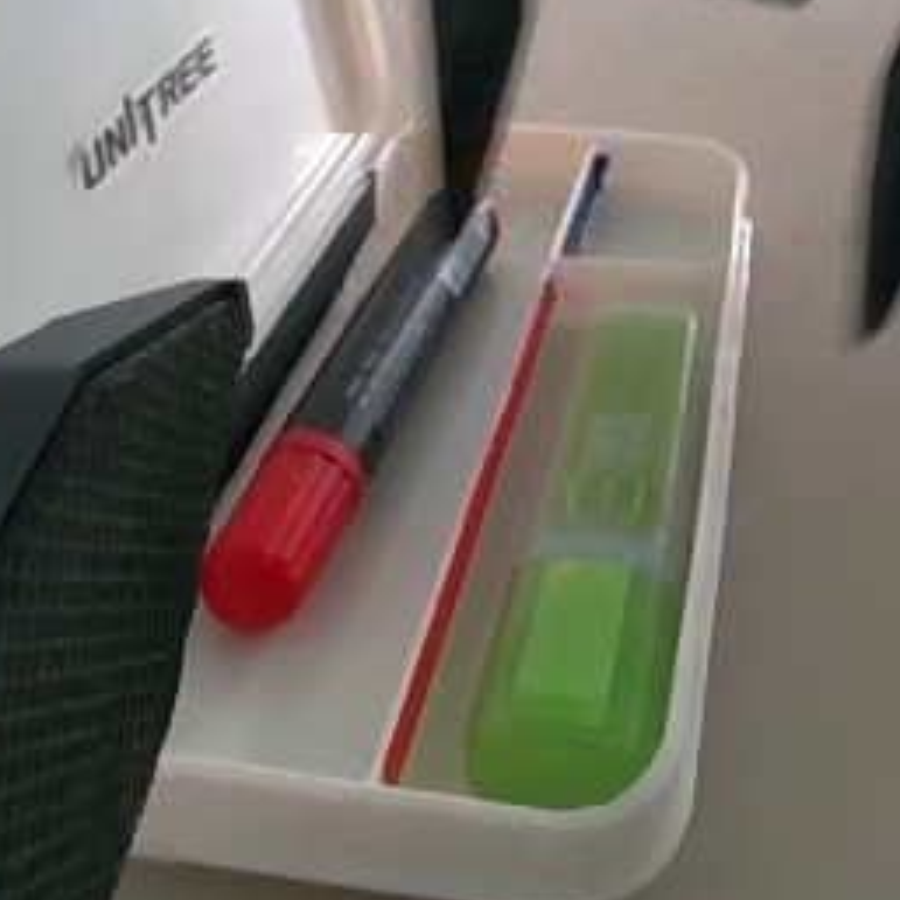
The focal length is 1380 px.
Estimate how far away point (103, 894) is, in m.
0.074
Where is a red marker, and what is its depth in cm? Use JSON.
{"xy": [292, 516], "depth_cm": 24.2}
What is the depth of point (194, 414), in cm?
9.2
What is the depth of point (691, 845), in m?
0.197
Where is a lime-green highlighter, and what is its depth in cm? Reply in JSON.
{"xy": [572, 702], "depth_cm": 20.7}
